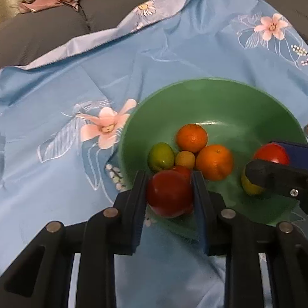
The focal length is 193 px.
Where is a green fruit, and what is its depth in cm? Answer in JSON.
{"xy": [160, 157], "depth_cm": 23.3}
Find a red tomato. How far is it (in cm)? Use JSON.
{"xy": [169, 198], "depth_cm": 9.8}
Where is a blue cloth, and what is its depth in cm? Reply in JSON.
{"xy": [45, 80], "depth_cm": 42.3}
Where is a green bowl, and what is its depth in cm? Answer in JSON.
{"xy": [233, 99], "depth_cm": 26.1}
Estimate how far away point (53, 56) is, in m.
0.41
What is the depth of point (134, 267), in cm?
16.8
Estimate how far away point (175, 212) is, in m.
0.10
